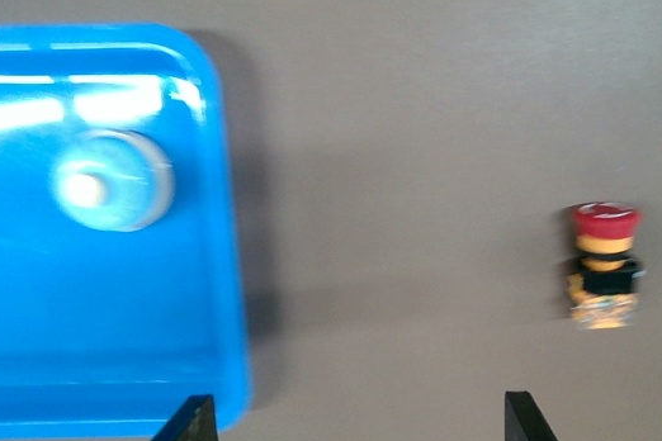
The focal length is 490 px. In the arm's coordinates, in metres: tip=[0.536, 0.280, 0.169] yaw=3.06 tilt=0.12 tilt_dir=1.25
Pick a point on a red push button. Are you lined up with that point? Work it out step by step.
Red push button: at (604, 265)
Where the gripper would land: (380, 254)
Offset right in the picture: about 0.141 m
Offset up in the picture: about -0.002 m
Picture right, in the arm's axes = (cos(yaw), sin(yaw)) = (cos(3.06), sin(3.06)) = (-0.997, 0.082)
Picture up, in the arm's axes = (-sin(yaw), cos(yaw)) = (-0.082, -0.997)
Move = offset right * picture right + offset up * picture up = 0.141 * (-0.997, 0.082) + (-0.002) * (-0.082, -0.997) = (-0.140, 0.014) m
New position = tip + move = (0.536, 0.280) + (-0.140, 0.014) = (0.396, 0.294) m
Distance to move = sqrt((-0.140)^2 + 0.014^2) = 0.141 m
Lined up (within 0.02 m)? 0.141 >= 0.02, so no
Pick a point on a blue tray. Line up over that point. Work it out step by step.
Blue tray: at (60, 347)
Where the gripper would land: (380, 254)
Offset right in the picture: about -0.230 m
Offset up in the picture: about -0.066 m
Picture right, in the arm's axes = (cos(yaw), sin(yaw)) = (cos(3.06), sin(3.06)) = (-0.997, 0.082)
Picture up, in the arm's axes = (-sin(yaw), cos(yaw)) = (-0.082, -0.997)
Move = offset right * picture right + offset up * picture up = -0.230 * (-0.997, 0.082) + (-0.066) * (-0.082, -0.997) = (0.235, 0.047) m
New position = tip + move = (0.536, 0.280) + (0.235, 0.047) = (0.771, 0.327) m
Distance to move = sqrt(0.235^2 + 0.047^2) = 0.240 m
Lined up already (within 0.02 m)? 0.240 >= 0.02, so no
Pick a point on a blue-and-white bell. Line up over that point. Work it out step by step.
Blue-and-white bell: at (110, 183)
Where the gripper would land: (380, 254)
Offset right in the picture: about -0.152 m
Offset up in the picture: about 0.057 m
Picture right, in the arm's axes = (cos(yaw), sin(yaw)) = (cos(3.06), sin(3.06)) = (-0.997, 0.082)
Picture up, in the arm's axes = (-sin(yaw), cos(yaw)) = (-0.082, -0.997)
Move = offset right * picture right + offset up * picture up = -0.152 * (-0.997, 0.082) + 0.057 * (-0.082, -0.997) = (0.147, -0.069) m
New position = tip + move = (0.536, 0.280) + (0.147, -0.069) = (0.683, 0.211) m
Distance to move = sqrt(0.147^2 + (-0.069)^2) = 0.162 m
Lined up already (within 0.02 m)? 0.162 >= 0.02, so no
